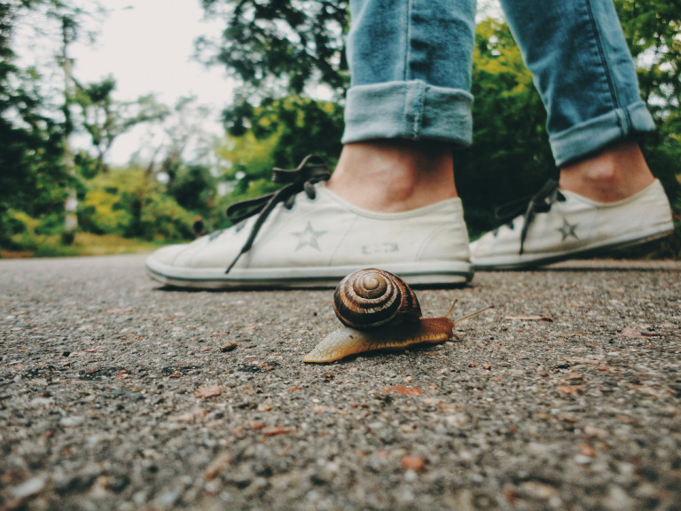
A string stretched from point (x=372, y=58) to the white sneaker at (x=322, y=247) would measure 152 mm.
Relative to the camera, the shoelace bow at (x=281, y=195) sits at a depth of 472 mm.
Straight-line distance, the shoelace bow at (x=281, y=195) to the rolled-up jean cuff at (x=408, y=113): 136 mm.
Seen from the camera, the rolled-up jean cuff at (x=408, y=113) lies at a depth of 399 mm.
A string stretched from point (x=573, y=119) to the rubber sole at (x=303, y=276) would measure 263 mm.
